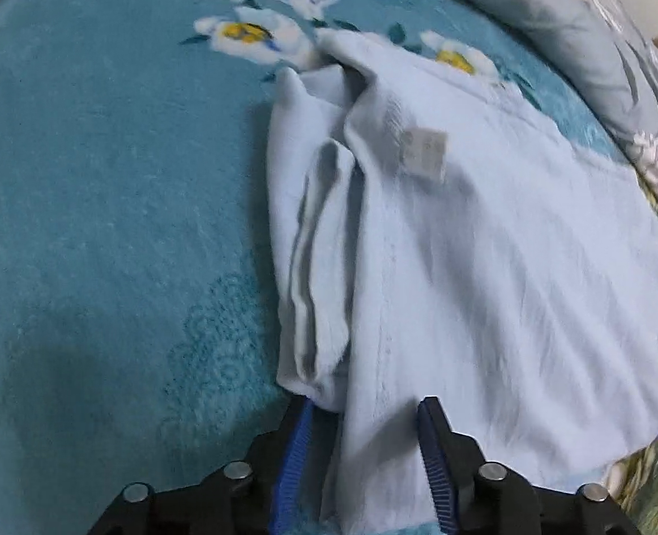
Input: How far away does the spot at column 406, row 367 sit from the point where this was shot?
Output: 4.6 inches.
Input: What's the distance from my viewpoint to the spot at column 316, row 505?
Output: 4.4 inches.
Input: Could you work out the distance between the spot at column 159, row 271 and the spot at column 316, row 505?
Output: 4.2 inches.
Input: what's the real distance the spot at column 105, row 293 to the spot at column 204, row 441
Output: 2.6 inches.
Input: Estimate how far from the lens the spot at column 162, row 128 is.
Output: 5.0 inches.
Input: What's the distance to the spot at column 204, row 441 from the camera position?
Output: 4.3 inches.
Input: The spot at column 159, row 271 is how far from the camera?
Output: 4.6 inches.
